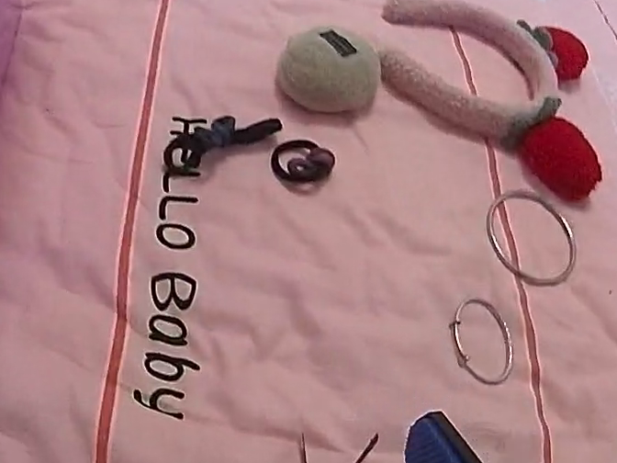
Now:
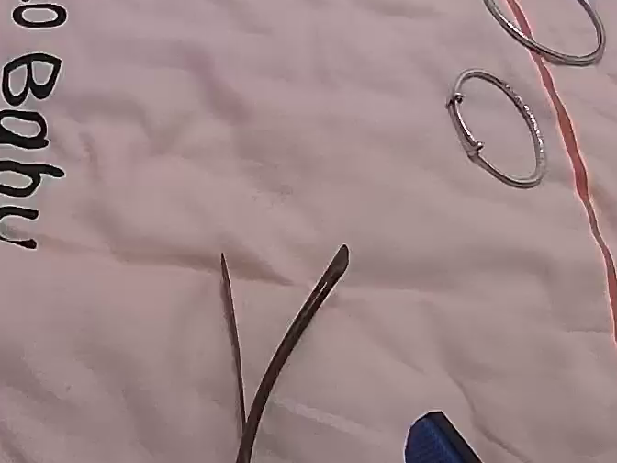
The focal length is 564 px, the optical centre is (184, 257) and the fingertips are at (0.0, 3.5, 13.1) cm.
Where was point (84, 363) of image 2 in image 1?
out of view
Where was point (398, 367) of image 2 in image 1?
out of view
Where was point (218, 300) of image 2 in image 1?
[297, 460]
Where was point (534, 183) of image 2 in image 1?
[502, 381]
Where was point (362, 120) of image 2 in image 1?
[392, 340]
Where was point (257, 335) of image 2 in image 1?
out of view
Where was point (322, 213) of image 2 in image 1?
[363, 404]
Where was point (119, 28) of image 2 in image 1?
[234, 257]
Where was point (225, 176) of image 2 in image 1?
[303, 377]
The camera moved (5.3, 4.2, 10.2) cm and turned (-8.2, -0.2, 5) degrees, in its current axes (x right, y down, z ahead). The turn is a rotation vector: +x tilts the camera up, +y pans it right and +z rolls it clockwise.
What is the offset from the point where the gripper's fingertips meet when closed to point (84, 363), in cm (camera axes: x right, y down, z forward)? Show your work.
Same point in image 1: out of view, so can't triangulate
Estimated depth: about 15.9 cm
Right of the camera = (x - centre x) * depth / focal length = (84 - 184) * 15.9 / 564 = -2.8 cm
Down from the camera = (y - centre y) * depth / focal length = (363 - 257) * 15.9 / 564 = 3.0 cm
From the fingertips = (right, down, depth) - fingertips = (-2.8, 3.0, 15.9) - (0.0, 3.5, 13.1) = (-2.8, -0.5, 2.8) cm
Is that point where the fingertips would close? no
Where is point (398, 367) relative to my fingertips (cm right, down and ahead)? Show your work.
Same point in image 1: out of view, so can't triangulate
Estimated depth: about 16.1 cm
Right of the camera: about 6.5 cm
Down from the camera: about 3.3 cm
From the fingertips = (right, down, depth) - fingertips = (6.5, 3.3, 16.1) - (0.0, 3.5, 13.1) = (6.5, -0.2, 3.0) cm
Is that point where the fingertips would close? no
